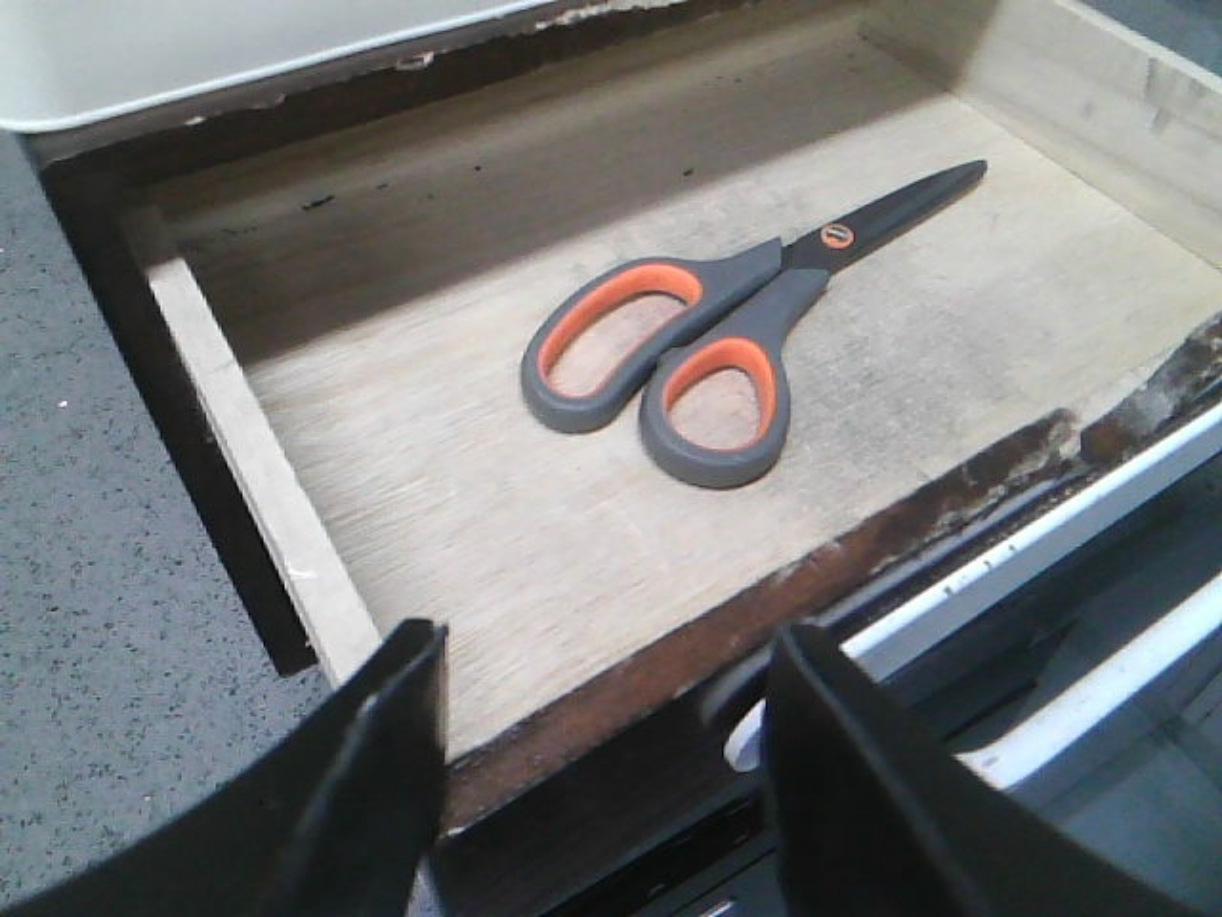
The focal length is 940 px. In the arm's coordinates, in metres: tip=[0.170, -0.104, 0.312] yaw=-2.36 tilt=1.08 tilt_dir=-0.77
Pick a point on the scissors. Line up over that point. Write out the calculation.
Scissors: at (745, 300)
Where the gripper would land: (608, 790)
Offset right in the picture ≈ 0.040 m
Offset up in the picture ≈ 0.163 m
Picture right, in the arm's axes = (cos(yaw), sin(yaw)) = (cos(-2.36), sin(-2.36)) = (-0.710, -0.704)
Picture up, in the arm's axes = (-sin(yaw), cos(yaw)) = (0.704, -0.710)
Move = offset right × picture right + offset up × picture up = 0.040 × (-0.710, -0.704) + 0.163 × (0.704, -0.710) = (0.086, -0.144) m
Goal = tip + move = (0.170, -0.104) + (0.086, -0.144) = (0.256, -0.248) m
Distance to move = √(0.086² + (-0.144)²) = 0.168 m
Lined up already (within 0.02 m)? 0.168 ≥ 0.02, so no
